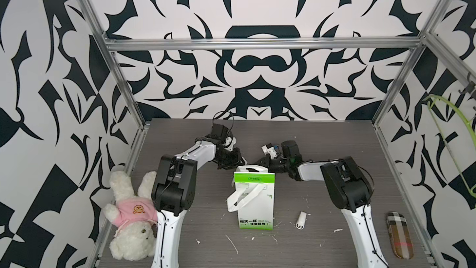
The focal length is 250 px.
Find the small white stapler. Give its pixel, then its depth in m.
(299, 225), 0.887 m
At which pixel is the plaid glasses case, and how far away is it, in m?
(399, 232), 0.851 m
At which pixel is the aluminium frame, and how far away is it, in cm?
(422, 42), 92.2 cm
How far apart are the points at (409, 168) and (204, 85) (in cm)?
94.0
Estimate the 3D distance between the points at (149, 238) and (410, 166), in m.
1.038
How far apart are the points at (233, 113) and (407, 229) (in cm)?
85.8
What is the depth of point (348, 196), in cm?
63.5
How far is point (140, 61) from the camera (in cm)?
101.3
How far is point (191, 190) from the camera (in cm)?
63.1
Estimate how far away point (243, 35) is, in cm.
95.0
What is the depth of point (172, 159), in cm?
64.2
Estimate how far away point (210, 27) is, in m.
0.913
